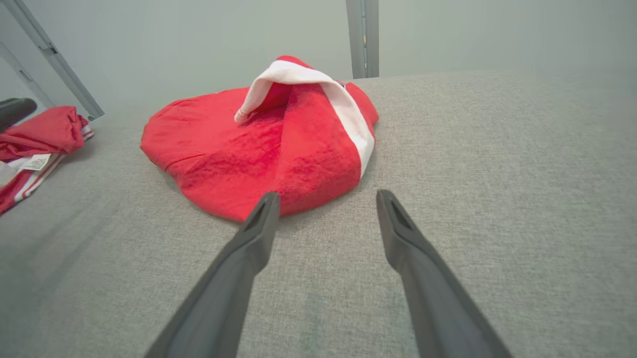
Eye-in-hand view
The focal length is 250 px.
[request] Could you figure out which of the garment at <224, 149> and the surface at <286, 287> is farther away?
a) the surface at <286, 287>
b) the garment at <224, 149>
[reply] b)
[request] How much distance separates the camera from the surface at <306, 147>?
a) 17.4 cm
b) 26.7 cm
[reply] a)
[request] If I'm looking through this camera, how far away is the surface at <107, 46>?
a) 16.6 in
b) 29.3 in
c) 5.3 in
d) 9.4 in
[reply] b)
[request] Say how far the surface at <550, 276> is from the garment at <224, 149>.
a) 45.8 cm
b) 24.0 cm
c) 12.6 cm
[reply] b)
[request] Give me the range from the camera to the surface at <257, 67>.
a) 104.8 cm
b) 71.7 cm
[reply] b)
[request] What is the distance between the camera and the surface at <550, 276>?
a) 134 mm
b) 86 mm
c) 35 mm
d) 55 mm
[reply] a)
